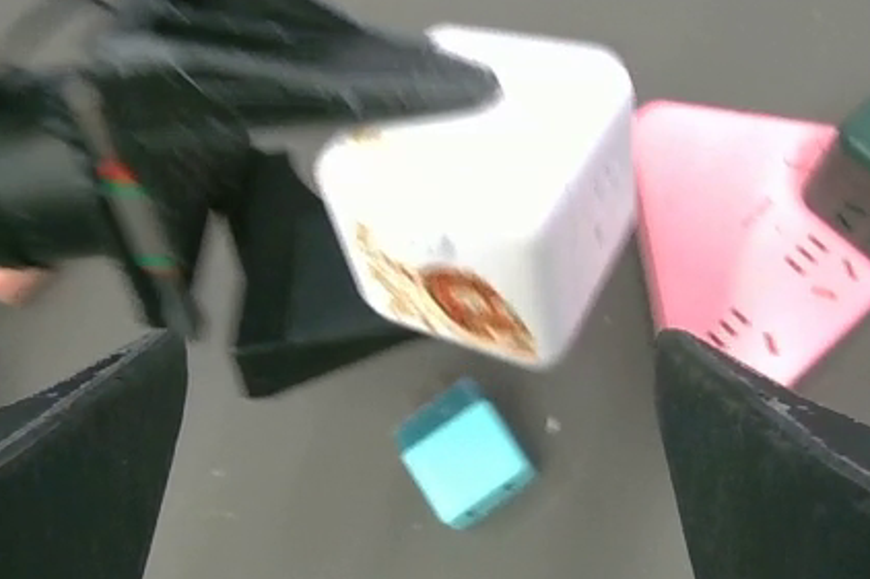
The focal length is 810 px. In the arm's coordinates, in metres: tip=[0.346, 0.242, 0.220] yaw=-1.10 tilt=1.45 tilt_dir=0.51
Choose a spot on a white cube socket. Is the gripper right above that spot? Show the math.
White cube socket: pixel (483, 223)
Where the gripper would land: (578, 557)
Error right in the picture ≈ 0.012 m (measured in the arm's xy plane; from this camera angle, the point appears left of the landing spot)
Error up in the picture ≈ 0.029 m
Picture right, in the arm's axes = (cos(yaw), sin(yaw)) = (cos(-1.10), sin(-1.10)) = (0.454, -0.891)
Picture up, in the arm's axes = (-sin(yaw), cos(yaw)) = (0.891, 0.454)
Move = error right × picture right + error up × picture up = 0.012 × (0.454, -0.891) + 0.029 × (0.891, 0.454) = (0.031, 0.002) m
New position = tip + move = (0.346, 0.242) + (0.031, 0.002) = (0.377, 0.244) m
Length of the move = √(0.031² + 0.002²) = 0.031 m
Lined up (within 0.02 m)? 0.031 ≥ 0.02, so no
